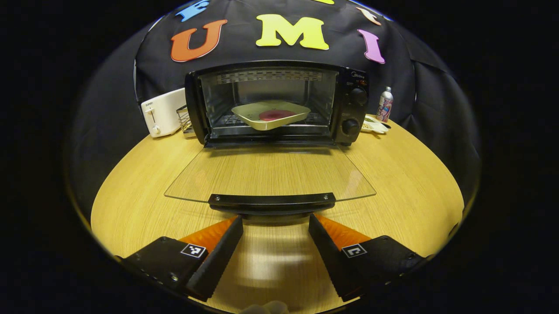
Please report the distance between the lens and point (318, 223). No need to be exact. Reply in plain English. 0.12 m.
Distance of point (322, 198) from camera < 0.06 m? no
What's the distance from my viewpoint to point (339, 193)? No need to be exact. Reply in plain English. Its depth is about 0.19 m.
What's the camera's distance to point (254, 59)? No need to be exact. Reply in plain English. Somewhere near 0.43 m.
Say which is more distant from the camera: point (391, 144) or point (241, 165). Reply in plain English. Looks like point (391, 144).
